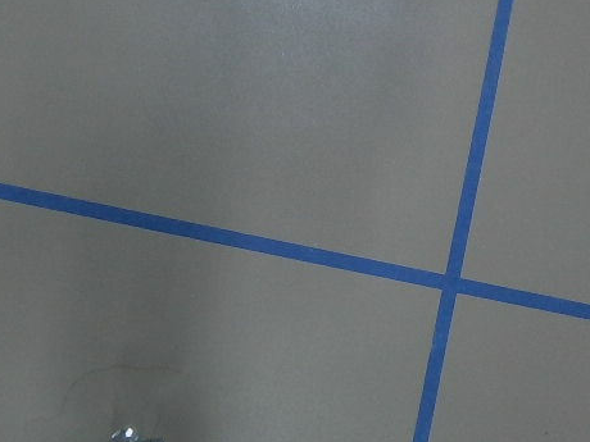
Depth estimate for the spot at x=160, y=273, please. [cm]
38.1 cm
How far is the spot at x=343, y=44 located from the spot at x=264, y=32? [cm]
5.3 cm
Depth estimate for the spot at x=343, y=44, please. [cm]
40.2 cm
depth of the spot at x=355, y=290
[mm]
393 mm
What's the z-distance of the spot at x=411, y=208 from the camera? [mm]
400 mm
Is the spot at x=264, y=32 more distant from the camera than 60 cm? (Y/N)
N
